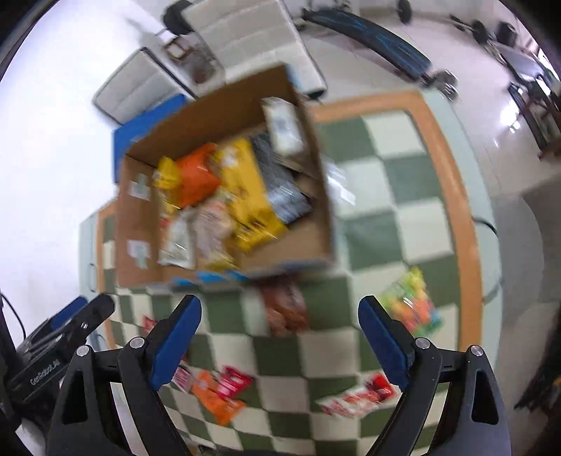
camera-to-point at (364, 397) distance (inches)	9
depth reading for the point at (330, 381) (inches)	10
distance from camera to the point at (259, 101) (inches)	11
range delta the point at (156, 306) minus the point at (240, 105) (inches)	4
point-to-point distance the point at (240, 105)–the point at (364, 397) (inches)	19
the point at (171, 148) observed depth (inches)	14
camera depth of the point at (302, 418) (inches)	10
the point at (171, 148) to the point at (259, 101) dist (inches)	8
